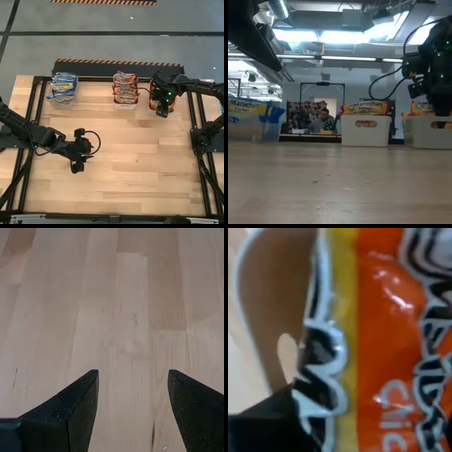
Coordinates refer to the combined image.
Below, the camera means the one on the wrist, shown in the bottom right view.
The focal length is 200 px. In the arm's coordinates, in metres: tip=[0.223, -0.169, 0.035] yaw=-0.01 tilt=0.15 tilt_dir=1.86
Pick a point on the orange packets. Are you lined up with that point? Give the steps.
Orange packets: pixel (403, 321)
Spot straight below the gripper: (372, 374)
Error right in the image ~ 0.005 m
Error up in the image ~ 0.034 m
Image right, in the arm's axes = (cos(yaw), sin(yaw)) = (cos(-0.01), sin(-0.01)) = (1.000, -0.010)
Image up, in the arm's axes = (-sin(yaw), cos(yaw)) = (0.010, 1.000)
Move = error right * image right + error up * image up = 0.005 * (1.000, -0.010) + 0.034 * (0.010, 1.000) = (0.005, 0.034) m
New position = tip + move = (0.223, -0.169) + (0.005, 0.034) = (0.228, -0.135) m
Distance to move = sqrt(0.005**2 + 0.034**2) = 0.034 m
Lined up (within 0.02 m)? 0.034 >= 0.02, so no
